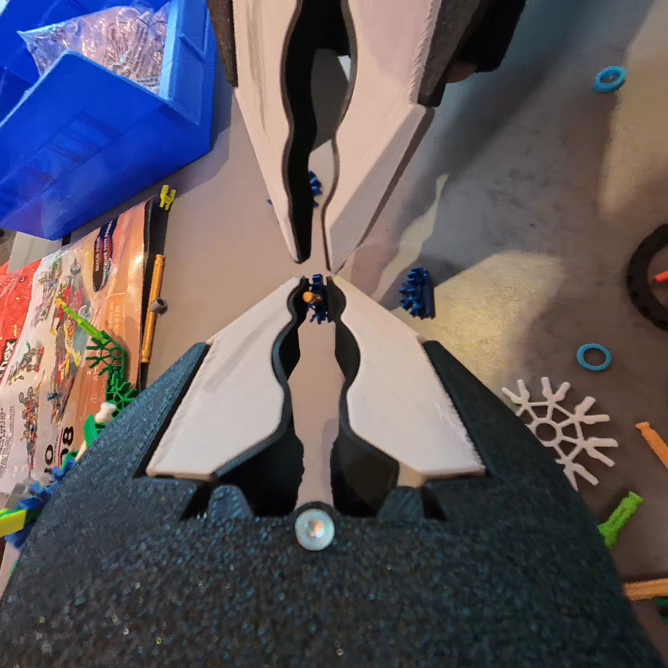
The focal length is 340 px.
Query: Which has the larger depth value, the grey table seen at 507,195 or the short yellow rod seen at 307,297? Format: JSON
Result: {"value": "grey table"}
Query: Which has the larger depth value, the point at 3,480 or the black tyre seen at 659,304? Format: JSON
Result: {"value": "point at 3,480"}
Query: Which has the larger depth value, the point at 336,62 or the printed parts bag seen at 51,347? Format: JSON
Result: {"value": "printed parts bag seen at 51,347"}
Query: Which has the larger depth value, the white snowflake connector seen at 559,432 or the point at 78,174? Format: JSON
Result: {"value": "point at 78,174"}
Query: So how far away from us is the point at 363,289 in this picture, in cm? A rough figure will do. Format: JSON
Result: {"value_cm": 17}
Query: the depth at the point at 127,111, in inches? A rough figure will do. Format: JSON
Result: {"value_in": 8}
